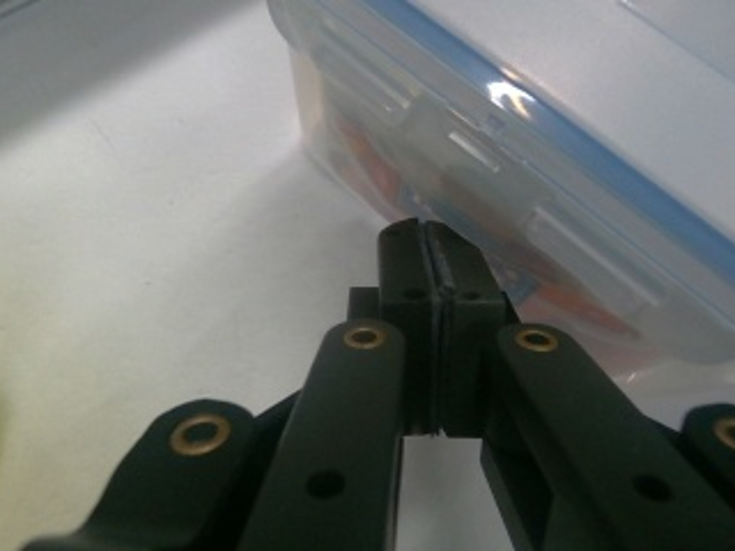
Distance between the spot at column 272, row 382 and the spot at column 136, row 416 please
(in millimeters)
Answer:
30 millimeters
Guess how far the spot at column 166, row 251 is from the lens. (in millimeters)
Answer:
126 millimeters
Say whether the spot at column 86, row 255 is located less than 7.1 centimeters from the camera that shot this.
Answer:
no
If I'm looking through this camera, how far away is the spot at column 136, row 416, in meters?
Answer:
0.111 meters
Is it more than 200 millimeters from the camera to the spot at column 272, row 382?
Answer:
no
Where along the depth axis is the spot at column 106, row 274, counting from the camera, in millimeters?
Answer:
123 millimeters
